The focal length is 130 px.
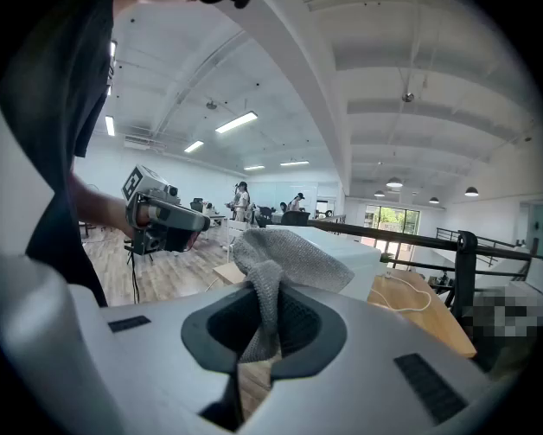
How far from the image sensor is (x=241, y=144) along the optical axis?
15.915ft

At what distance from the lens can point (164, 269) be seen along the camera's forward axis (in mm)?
1642

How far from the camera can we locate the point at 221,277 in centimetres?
59.6

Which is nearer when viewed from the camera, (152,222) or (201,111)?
(152,222)

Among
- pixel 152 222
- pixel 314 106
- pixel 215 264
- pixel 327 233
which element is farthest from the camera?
pixel 215 264

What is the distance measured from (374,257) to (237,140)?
5.445 meters

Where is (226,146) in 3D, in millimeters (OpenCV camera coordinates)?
(-1863, -2976, 4908)

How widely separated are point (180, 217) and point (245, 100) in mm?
3741

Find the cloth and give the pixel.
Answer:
(288, 260)

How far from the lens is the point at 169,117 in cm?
252.2

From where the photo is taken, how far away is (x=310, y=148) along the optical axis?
184.42 inches

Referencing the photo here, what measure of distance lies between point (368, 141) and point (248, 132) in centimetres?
393.1

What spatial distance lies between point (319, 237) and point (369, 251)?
0.680 ft

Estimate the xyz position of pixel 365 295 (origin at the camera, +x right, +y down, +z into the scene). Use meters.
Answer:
(0.339, 0.282, 0.372)

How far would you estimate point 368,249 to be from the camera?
1.213 feet

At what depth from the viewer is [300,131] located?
12.263 feet

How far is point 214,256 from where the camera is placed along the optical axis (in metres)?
2.522

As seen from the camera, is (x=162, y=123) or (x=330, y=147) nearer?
(x=330, y=147)
